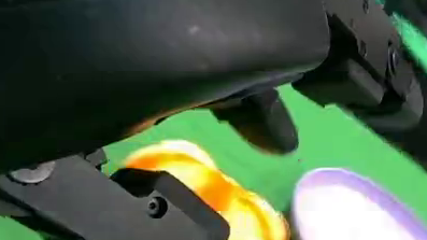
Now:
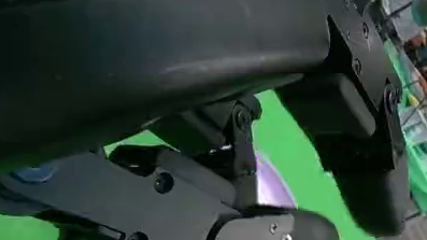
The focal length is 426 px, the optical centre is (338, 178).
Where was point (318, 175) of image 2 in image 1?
out of view
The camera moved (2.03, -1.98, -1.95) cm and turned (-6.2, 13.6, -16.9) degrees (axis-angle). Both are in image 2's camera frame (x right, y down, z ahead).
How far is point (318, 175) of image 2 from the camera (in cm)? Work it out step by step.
Same point in image 1: out of view, so can't triangulate
Depth ≈ 65.6 cm
